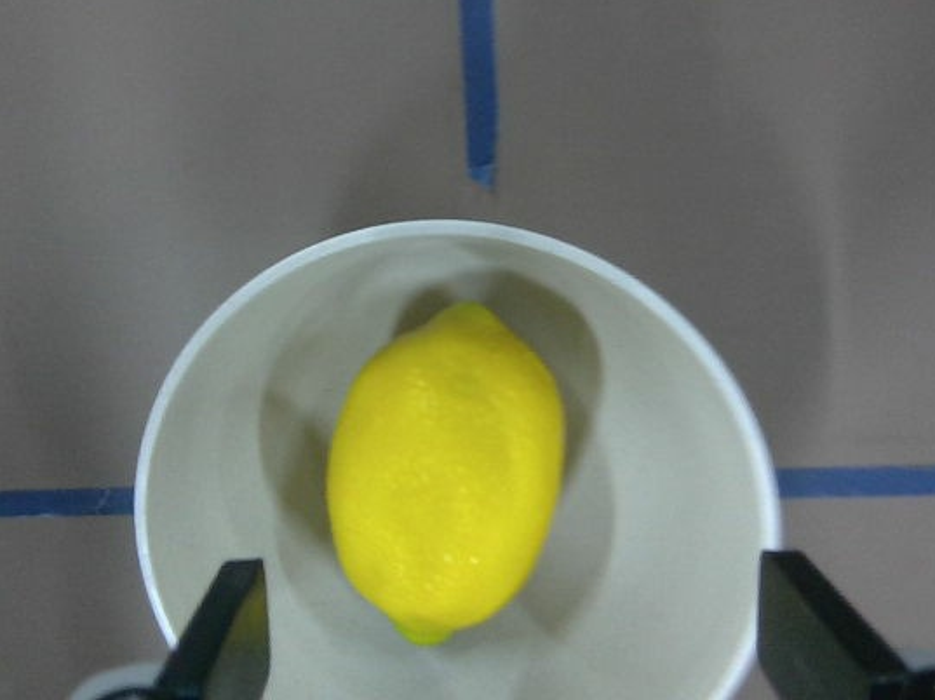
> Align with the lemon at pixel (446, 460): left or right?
Hmm, left.
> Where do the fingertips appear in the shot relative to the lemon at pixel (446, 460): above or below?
The fingertips appear below the lemon at pixel (446, 460) in the shot.
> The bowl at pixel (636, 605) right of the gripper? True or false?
true
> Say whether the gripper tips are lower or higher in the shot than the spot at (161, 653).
The gripper tips are higher in the shot.
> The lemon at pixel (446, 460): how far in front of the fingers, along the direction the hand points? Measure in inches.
About 1.5 inches along the axis.
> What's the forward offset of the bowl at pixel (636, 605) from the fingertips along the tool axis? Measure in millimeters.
I'd say 61 millimeters.
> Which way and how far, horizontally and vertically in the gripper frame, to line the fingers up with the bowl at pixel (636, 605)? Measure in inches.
The gripper should go 1.6 inches to the right and 1.5 inches down.
